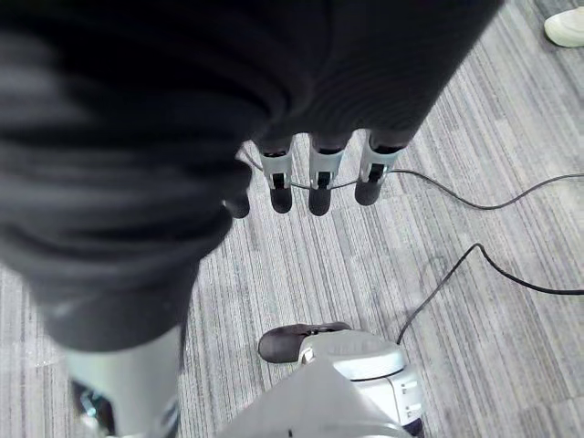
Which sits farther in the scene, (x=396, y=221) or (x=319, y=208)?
(x=396, y=221)

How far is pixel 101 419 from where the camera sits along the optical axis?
0.250 feet

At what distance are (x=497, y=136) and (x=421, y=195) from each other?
0.885 ft

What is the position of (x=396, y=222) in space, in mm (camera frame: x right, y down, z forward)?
(279, -26, 677)

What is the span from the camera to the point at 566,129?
28.69 inches

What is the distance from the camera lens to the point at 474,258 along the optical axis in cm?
65.1

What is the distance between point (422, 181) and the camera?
0.705m

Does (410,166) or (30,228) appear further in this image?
(410,166)

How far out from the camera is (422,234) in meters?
0.667

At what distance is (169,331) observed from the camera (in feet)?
0.242

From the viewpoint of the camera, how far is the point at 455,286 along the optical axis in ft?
2.093

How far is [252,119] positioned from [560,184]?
36.66 inches

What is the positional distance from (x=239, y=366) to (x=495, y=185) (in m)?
0.730

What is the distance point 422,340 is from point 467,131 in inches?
21.11

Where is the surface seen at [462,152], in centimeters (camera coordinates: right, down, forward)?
(46.3, -20.3, 72.5)

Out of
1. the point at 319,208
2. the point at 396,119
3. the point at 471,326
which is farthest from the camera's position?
the point at 471,326

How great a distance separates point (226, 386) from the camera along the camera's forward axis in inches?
23.30

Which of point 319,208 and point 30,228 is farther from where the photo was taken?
point 319,208

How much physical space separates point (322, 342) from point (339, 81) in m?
0.339

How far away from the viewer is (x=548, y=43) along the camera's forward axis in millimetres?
798

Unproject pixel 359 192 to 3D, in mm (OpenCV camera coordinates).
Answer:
(59, -30, 206)

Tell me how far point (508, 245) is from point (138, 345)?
2.659 feet

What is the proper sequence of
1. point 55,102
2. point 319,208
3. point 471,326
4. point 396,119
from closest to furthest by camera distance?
1. point 55,102
2. point 396,119
3. point 319,208
4. point 471,326
